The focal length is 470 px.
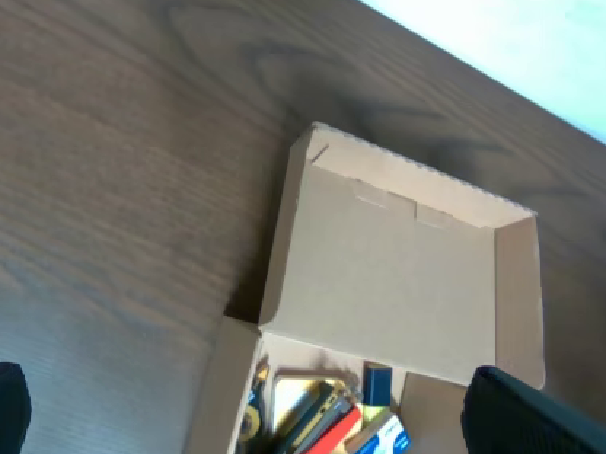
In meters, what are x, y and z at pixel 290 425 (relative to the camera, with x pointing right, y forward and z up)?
(-0.011, 0.391, -0.163)

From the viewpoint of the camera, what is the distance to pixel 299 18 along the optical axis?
16.95 inches

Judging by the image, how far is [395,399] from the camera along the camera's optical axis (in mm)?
449

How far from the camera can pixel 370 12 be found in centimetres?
46.2

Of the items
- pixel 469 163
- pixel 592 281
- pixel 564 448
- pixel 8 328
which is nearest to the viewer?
pixel 564 448

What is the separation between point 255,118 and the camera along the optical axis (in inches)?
16.10

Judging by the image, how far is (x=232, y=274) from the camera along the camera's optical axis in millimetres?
394

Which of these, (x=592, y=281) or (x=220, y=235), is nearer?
(x=220, y=235)

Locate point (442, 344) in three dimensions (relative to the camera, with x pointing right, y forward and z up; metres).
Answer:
(0.100, 0.360, -0.085)

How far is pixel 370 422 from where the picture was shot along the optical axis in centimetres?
41.7

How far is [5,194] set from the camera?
32.6cm

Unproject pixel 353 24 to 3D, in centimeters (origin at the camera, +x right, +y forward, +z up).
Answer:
(4.6, 45.3, 19.2)

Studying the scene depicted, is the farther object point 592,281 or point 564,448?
point 592,281

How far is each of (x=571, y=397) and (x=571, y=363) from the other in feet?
0.120

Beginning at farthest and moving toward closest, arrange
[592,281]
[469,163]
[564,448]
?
[592,281] → [469,163] → [564,448]

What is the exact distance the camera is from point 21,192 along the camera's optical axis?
0.330m

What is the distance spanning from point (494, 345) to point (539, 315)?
0.040 metres

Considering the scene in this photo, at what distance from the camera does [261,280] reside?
404mm

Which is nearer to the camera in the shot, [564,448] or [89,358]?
[564,448]

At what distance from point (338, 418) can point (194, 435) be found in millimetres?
116

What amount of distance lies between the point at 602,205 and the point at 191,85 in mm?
471

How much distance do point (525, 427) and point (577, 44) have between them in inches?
18.18

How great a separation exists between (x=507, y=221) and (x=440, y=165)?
104mm
